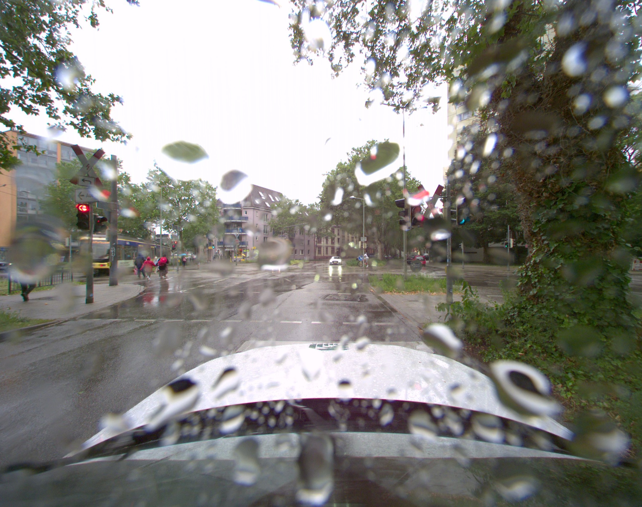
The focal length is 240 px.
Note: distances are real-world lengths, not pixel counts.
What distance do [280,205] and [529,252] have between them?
153ft

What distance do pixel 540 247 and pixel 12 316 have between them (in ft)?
171

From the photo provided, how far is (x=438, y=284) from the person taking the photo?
10.1 meters

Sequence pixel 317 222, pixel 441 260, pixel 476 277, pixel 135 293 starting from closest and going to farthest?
1. pixel 476 277
2. pixel 135 293
3. pixel 441 260
4. pixel 317 222

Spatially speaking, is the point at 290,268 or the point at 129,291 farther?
the point at 290,268

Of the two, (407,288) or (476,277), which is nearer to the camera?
(476,277)

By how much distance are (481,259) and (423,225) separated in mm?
1798

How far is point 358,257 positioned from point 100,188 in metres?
23.0

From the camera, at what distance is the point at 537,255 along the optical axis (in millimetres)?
37896

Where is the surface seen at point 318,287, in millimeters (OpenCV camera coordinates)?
(-287, 1520, 10558)

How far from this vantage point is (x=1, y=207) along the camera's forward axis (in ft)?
141

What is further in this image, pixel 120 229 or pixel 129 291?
pixel 129 291

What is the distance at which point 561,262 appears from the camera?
28.9 meters

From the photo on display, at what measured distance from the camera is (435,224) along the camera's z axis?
23.1 ft

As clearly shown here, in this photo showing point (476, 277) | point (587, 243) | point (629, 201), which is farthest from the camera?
point (587, 243)

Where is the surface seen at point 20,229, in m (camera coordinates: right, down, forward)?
(-53.20, -3.94, 41.91)

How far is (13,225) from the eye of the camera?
41.1 metres

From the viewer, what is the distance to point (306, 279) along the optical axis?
43.9ft

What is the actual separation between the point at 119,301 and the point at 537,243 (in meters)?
48.7

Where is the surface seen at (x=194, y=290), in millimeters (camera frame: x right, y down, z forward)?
(-5552, 1610, 10163)

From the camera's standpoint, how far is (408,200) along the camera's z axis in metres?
7.14

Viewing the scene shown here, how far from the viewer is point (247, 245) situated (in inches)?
2103

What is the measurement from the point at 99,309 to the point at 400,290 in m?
9.74
